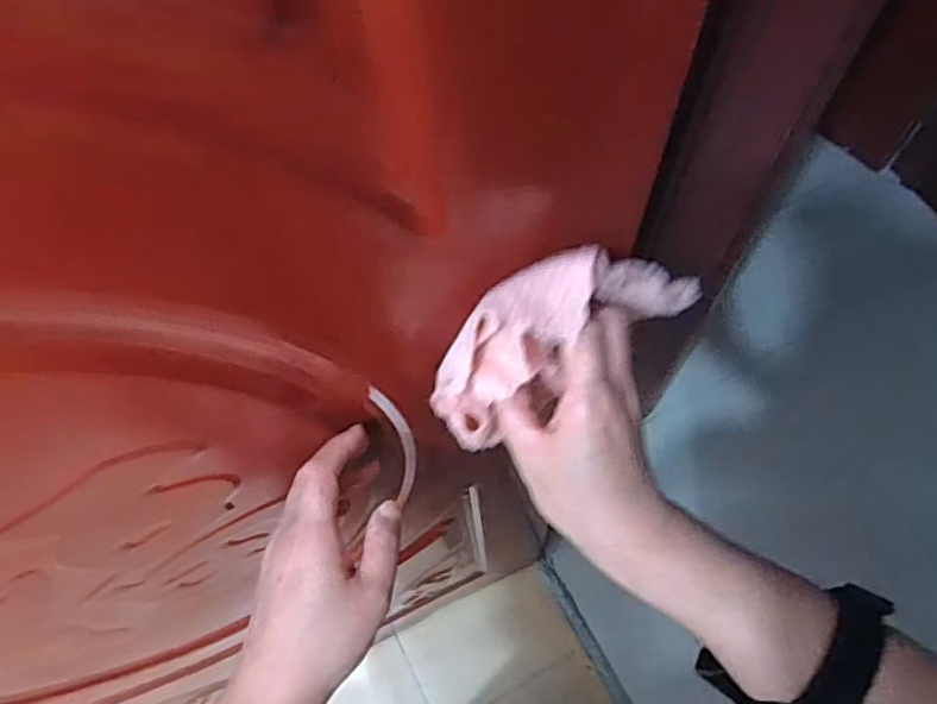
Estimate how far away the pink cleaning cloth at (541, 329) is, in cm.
34.8
